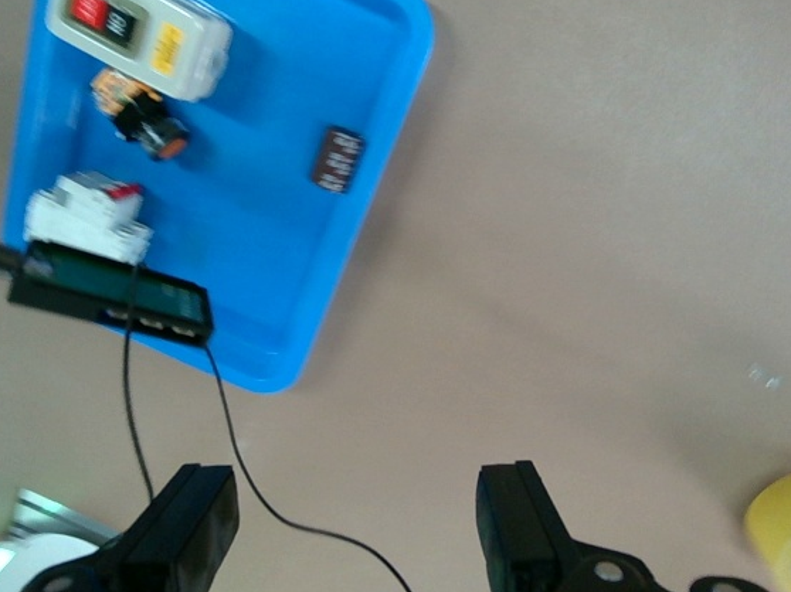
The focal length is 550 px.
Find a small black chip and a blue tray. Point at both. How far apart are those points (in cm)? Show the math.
Small black chip: at (339, 157), depth: about 38.3 cm
Blue tray: at (284, 251), depth: about 44.4 cm
Difference across the image: about 8.0 cm
Depth difference = 44.4 - 38.3 = 6.1 cm
Total distance = sqrt(difference across the image^2 + depth difference^2) = sqrt(8.0^2 + 6.1^2) = 10.1 cm
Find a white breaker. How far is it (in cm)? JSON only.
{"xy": [88, 215], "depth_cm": 41.6}
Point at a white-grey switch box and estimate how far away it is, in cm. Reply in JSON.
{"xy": [138, 23], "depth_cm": 34.4}
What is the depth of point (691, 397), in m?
0.445
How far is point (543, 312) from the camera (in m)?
0.435
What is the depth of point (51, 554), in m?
0.590
